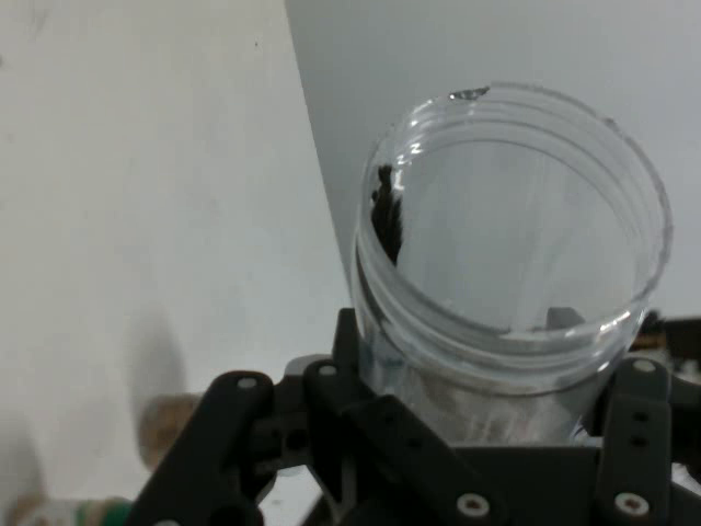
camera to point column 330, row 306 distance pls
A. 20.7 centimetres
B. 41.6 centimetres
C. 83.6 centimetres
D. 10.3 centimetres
C.
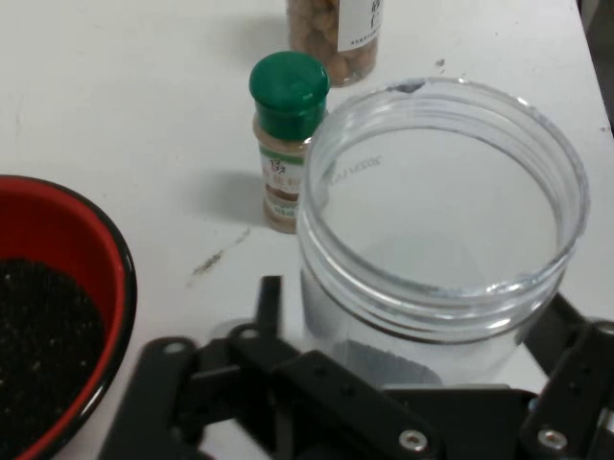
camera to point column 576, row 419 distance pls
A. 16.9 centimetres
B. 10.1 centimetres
B.
